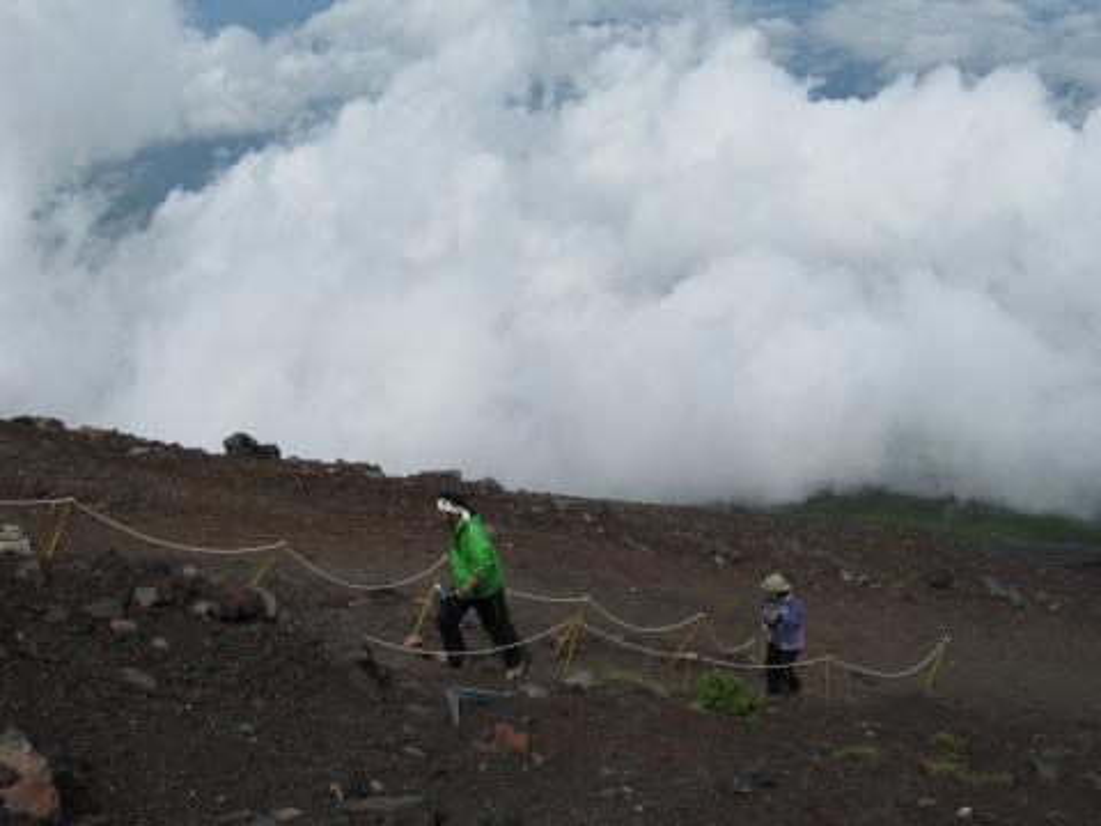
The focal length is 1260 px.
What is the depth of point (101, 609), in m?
12.836
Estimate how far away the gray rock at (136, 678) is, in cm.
1176.6
